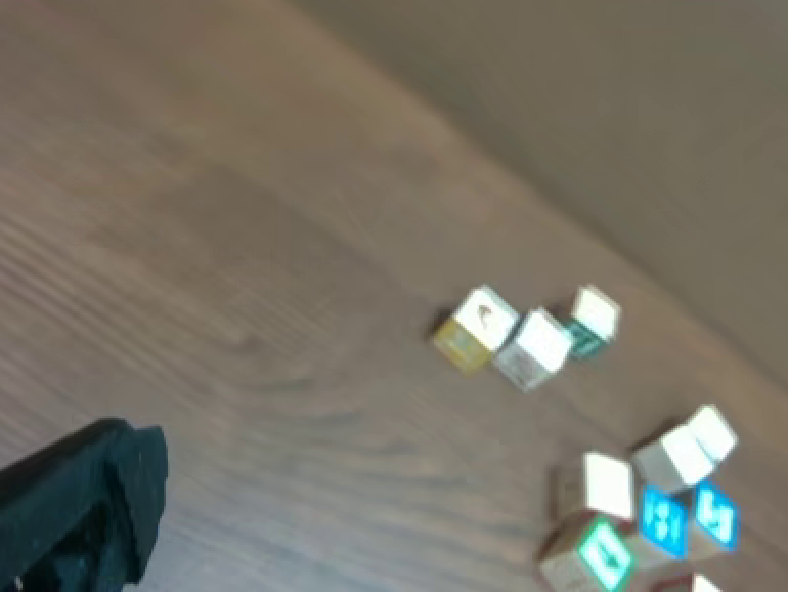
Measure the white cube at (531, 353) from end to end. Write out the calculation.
Actual size: about 4.5 cm
Endpoints: (508, 377), (560, 325)
Apparent size = sqrt((560 - 508)^2 + (377 - 325)^2) = 74 px
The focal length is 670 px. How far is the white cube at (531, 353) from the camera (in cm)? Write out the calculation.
Depth = focal length * actual size / apparent size = 670 * 4.5 / 74 = 40.7 cm
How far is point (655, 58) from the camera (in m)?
0.46
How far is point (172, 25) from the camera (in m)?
0.43
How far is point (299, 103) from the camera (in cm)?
45.0
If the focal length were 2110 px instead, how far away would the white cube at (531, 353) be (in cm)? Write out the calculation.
Depth = focal length * actual size / apparent size = 2110 * 4.5 / 74 = 128.3 cm
